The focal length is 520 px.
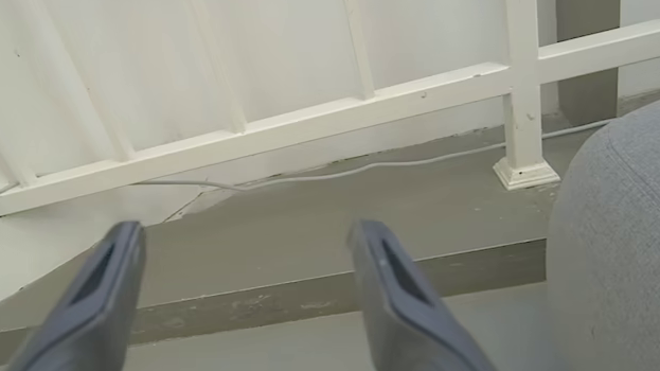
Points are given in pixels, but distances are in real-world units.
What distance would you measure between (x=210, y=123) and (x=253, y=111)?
9.1cm

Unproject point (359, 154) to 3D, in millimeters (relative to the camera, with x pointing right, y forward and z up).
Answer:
(54, 1027, 58)

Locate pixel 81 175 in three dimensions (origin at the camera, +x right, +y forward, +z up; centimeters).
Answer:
(-39.8, 78.0, 1.6)

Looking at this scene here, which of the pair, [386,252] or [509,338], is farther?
[509,338]

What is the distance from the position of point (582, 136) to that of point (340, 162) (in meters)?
0.391

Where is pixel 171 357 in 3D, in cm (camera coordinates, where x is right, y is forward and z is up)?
(-23.9, 75.3, -26.4)

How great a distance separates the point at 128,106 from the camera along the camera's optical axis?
3.143 feet

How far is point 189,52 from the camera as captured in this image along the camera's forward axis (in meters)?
0.942

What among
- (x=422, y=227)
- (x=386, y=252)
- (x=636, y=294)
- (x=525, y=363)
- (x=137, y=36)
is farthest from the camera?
(x=137, y=36)

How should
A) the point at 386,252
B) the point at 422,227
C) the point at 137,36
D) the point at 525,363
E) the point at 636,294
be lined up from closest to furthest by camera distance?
1. the point at 386,252
2. the point at 636,294
3. the point at 525,363
4. the point at 422,227
5. the point at 137,36

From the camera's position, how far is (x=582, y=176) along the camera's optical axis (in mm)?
439

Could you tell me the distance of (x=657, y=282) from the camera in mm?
336

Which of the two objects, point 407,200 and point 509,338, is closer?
point 509,338

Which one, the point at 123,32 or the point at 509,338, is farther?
the point at 123,32

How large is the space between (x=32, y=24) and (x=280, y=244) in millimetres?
551

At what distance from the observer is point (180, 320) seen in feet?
2.502

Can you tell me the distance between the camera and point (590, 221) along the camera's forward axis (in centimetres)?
41.0

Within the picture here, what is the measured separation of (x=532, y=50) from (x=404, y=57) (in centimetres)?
28.7

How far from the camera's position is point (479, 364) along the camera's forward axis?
7.9 centimetres

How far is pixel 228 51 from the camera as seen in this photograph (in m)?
0.944

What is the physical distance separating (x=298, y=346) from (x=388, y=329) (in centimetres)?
67.1

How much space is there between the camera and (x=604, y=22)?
2.945ft

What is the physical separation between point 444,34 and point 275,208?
42.0cm
